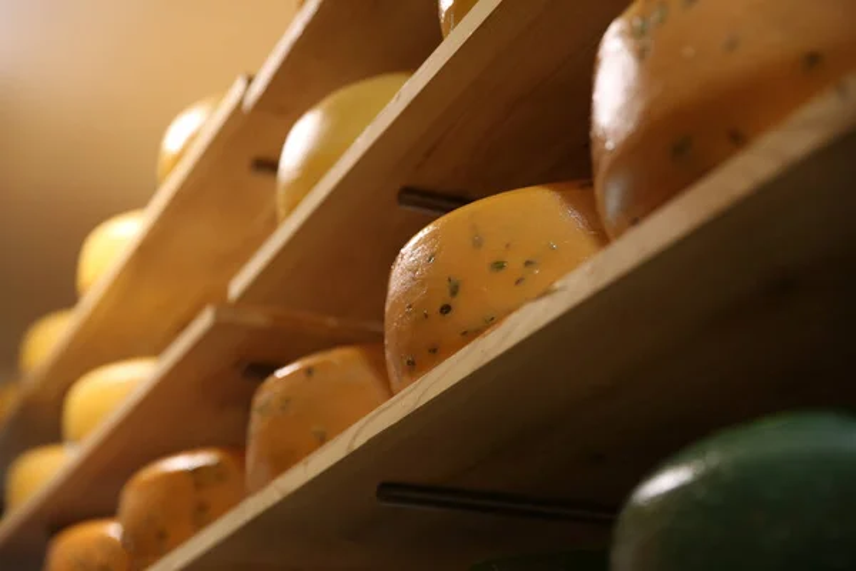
The pale yellow cheese wheel located at (330, 134) appears at a camera distance of 186 cm.
